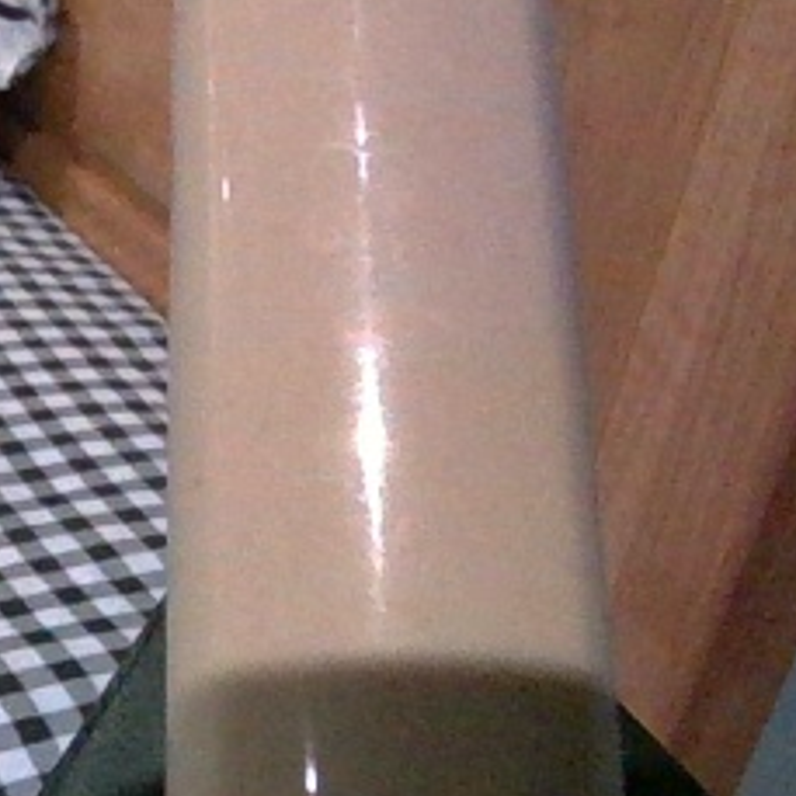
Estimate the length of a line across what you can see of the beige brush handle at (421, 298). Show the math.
Actual span ≈ 2.2 cm
Edges: (175, 308), (571, 292)
Span in pixels = √((571 - 175)² + (308 - 292)²) = 396 px
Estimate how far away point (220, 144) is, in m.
0.080
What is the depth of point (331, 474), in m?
0.071
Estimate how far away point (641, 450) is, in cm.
45.3
